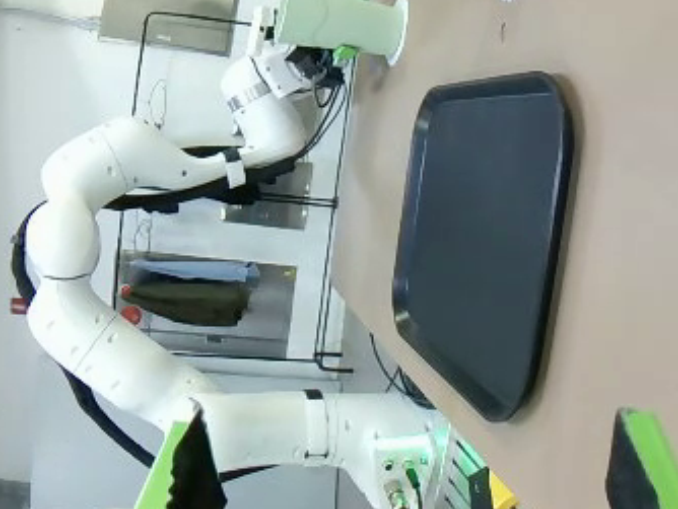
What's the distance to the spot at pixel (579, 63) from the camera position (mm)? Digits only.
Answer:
474
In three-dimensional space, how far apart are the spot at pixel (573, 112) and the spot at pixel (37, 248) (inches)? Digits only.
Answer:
32.4
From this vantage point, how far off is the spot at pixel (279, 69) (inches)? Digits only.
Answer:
42.5
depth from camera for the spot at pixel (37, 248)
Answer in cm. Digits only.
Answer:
102.9
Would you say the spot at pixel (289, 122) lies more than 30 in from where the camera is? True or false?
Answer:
true
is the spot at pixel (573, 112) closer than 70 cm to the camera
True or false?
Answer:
true
